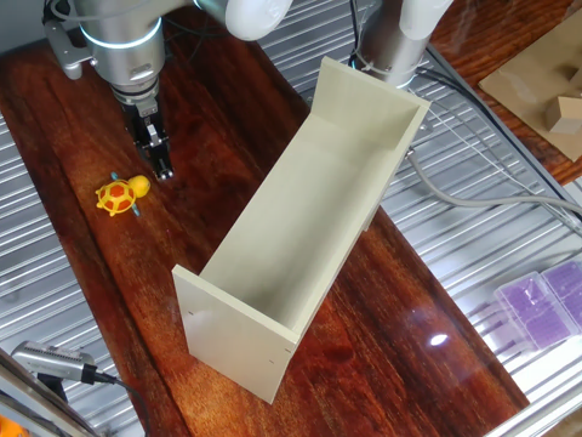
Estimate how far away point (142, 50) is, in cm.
69.9
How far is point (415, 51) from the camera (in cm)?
99.8
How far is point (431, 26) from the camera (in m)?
0.95
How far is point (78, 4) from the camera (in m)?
0.64
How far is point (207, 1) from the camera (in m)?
0.64
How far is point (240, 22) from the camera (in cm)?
62.2
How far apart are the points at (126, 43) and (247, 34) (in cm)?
14.9
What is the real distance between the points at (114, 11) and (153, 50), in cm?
9.1
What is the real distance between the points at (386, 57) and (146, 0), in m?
0.53
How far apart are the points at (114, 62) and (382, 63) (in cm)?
53.3
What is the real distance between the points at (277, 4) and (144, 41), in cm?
17.1
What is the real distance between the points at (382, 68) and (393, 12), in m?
0.12
